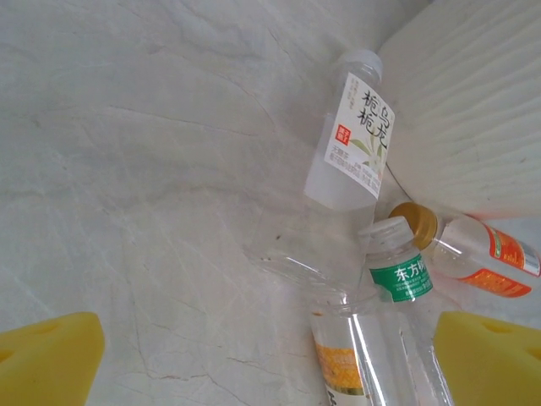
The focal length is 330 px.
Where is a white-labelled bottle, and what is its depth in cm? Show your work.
Location: (472, 253)
Edge pixels: (454, 277), (476, 219)
Apparent size = sqrt((476 - 454)**2 + (277 - 219)**2) = 62 px
Physical size ~ 5.6 cm
Distance = focal length * physical size / apparent size = 330 * 5.6 / 62 = 29.8 cm
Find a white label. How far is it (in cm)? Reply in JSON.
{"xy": [357, 147], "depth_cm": 22.9}
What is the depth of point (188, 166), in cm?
21.9
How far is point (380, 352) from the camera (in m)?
0.207
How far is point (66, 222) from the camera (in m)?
0.179
